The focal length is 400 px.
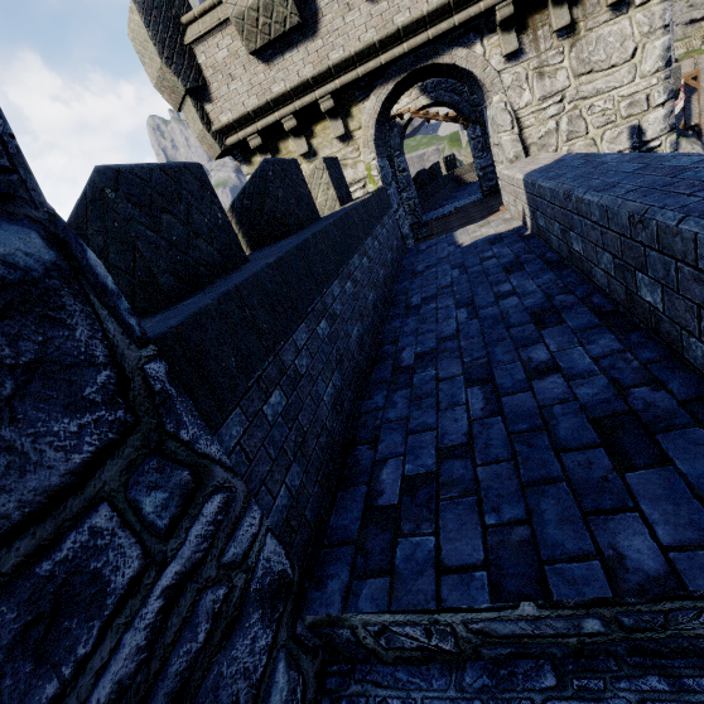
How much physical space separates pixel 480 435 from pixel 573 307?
2208mm

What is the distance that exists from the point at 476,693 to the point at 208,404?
6.56 feet

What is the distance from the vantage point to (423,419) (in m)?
3.49

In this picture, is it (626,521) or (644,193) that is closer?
(626,521)

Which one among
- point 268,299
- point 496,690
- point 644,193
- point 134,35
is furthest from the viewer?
point 134,35

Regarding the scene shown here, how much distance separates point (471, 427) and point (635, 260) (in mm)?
1875

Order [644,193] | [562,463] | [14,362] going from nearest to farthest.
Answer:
1. [14,362]
2. [562,463]
3. [644,193]

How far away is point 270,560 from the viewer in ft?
6.92

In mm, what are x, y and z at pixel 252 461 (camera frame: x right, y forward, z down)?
(-563, 2277, 628)

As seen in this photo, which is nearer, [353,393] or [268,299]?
[268,299]

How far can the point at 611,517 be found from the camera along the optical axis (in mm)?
2043

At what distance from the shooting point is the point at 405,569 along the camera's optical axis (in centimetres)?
222

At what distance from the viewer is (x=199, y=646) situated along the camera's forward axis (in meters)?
1.56

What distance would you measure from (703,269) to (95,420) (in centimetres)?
317

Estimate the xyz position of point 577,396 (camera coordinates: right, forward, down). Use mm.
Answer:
(1698, 3013, 344)

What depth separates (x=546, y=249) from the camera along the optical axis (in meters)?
6.38

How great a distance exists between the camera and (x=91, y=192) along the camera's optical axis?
109 inches

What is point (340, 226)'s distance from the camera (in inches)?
212

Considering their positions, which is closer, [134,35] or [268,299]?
[268,299]

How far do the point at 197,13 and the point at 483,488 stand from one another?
11.5m

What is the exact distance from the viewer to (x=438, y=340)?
16.2ft

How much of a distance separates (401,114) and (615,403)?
15994mm

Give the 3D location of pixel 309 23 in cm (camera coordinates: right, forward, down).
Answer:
(-89, 900, -698)
